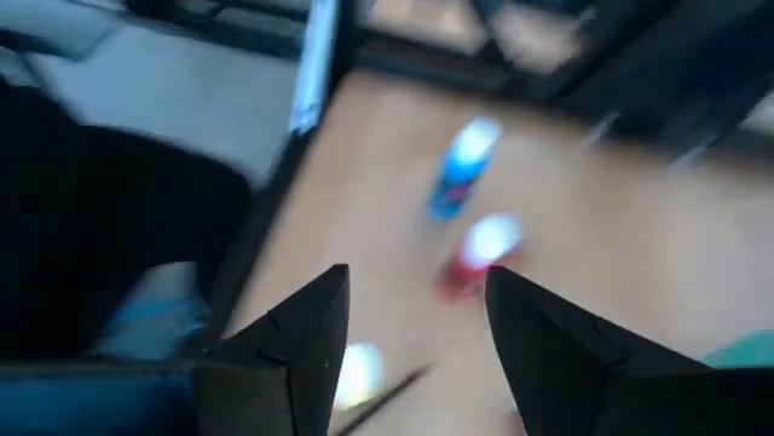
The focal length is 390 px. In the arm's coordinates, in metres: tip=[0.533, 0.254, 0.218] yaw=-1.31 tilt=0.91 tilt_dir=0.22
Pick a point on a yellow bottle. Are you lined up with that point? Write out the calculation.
Yellow bottle: at (352, 371)
Where the gripper would land if lowered vertically: (381, 392)
Offset right in the picture ~ -0.021 m
Offset up in the picture ~ -0.002 m
Picture right, in the arm's axes = (cos(yaw), sin(yaw)) = (cos(-1.31), sin(-1.31)) = (0.258, -0.966)
Picture up, in the arm's axes = (-sin(yaw), cos(yaw)) = (0.966, 0.258)
Move = offset right * picture right + offset up * picture up = -0.021 * (0.258, -0.966) + (-0.002) * (0.966, 0.258) = (-0.007, 0.020) m
Goal = tip + move = (0.533, 0.254) + (-0.007, 0.020) = (0.526, 0.274) m
Distance to move = sqrt((-0.007)**2 + 0.020**2) = 0.021 m
Lined up (within 0.02 m)? 0.021 >= 0.02, so no
